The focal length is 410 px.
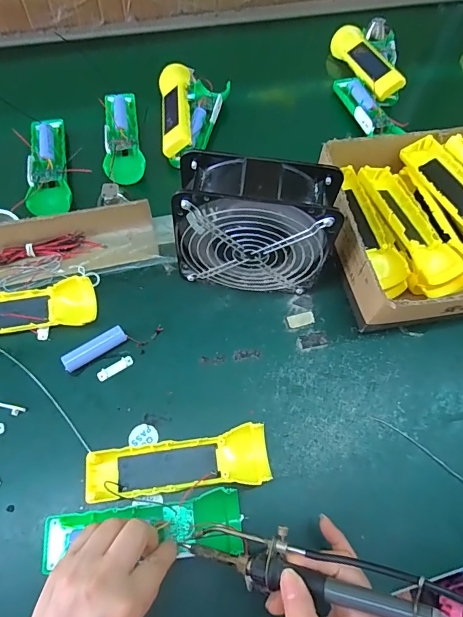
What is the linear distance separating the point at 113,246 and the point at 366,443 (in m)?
0.354

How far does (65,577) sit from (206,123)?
1.767 feet

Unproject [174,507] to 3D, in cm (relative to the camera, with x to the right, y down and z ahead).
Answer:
(-4.9, 17.0, 34.7)

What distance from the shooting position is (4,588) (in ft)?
1.109

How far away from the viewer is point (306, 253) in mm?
390

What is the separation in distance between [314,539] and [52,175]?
50.9cm

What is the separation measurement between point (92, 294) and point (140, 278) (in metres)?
0.059

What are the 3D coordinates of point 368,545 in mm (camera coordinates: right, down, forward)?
(122, 212, 364)

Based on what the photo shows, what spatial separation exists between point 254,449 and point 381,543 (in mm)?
139

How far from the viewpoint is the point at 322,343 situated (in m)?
0.447

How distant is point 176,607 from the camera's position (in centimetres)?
35.0

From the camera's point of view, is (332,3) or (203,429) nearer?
(203,429)

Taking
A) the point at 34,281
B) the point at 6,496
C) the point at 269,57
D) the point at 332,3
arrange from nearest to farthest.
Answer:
the point at 6,496 < the point at 34,281 < the point at 332,3 < the point at 269,57

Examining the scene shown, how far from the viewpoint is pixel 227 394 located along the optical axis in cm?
41.7

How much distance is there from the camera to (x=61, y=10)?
67.6 centimetres

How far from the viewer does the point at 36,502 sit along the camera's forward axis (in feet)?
1.211

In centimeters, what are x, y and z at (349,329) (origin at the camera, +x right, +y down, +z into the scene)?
(13.3, 2.4, 45.7)

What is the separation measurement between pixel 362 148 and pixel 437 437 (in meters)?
0.333

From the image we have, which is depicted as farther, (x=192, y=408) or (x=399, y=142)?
(x=399, y=142)

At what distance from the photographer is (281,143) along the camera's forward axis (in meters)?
0.795

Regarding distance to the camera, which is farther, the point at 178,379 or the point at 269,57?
the point at 269,57

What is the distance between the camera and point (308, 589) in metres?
0.269

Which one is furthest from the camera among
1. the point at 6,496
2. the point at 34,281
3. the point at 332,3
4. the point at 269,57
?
the point at 269,57
